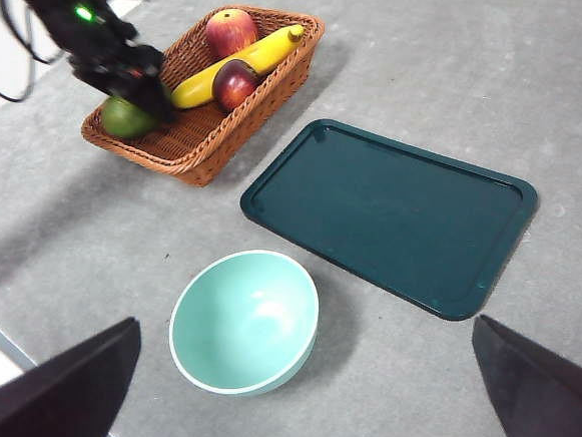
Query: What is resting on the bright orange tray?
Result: The tray is not bright orange but a dark teal-green, and nothing is resting on it.
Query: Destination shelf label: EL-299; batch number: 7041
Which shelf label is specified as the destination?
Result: Shelf EL-299
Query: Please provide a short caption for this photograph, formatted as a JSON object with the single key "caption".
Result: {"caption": "A basket of fruit, a bowl and a tray on a grey surface"}
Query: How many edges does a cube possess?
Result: A cube possesses twelve edges.
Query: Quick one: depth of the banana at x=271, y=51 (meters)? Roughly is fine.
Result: 0.57 metres.
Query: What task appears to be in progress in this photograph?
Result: A black robotic gripper appears to be grasping or releasing a green fruit in the basket.
